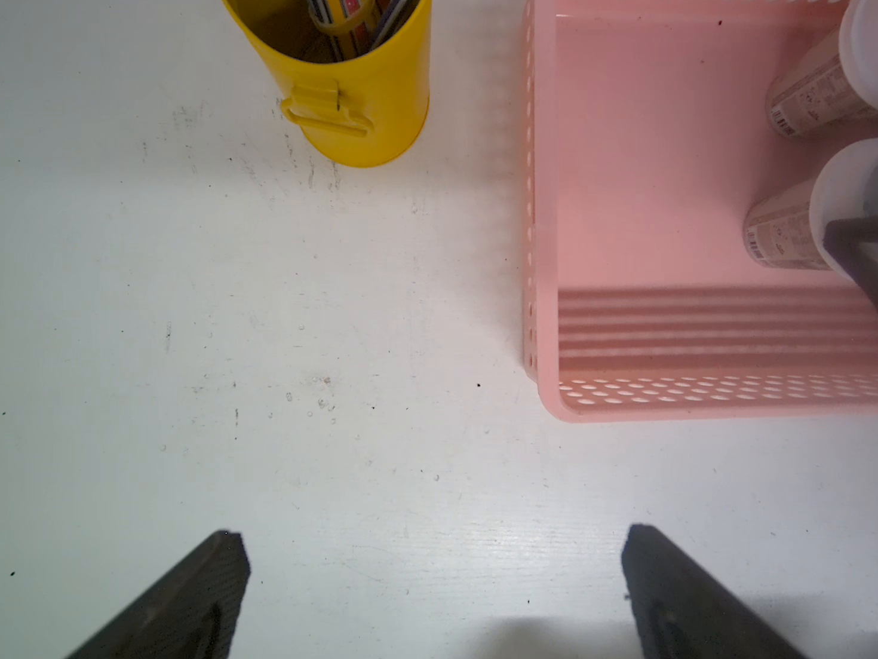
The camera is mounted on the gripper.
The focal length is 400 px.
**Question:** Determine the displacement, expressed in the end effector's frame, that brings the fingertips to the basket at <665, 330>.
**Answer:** Right 15.9 cm; down 4.5 cm; forward 18.4 cm.

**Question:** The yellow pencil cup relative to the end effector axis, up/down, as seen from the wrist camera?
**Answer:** Up 8.7 cm.

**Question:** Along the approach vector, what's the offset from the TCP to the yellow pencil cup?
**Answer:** About 14.5 cm.

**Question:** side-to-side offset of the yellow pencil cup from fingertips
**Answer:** Left 3.6 cm.

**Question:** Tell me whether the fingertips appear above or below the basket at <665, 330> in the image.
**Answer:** Below.

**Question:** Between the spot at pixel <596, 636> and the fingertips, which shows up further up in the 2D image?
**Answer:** The fingertips.

